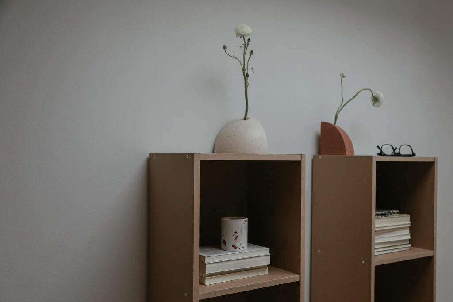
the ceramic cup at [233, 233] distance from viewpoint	168.5 centimeters.
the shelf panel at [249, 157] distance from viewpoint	162.7 centimeters.
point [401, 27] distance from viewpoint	231.3 centimeters.
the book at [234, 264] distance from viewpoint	165.6 centimeters.
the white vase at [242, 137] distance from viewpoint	174.6 centimeters.
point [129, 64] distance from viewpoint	172.3 centimeters.
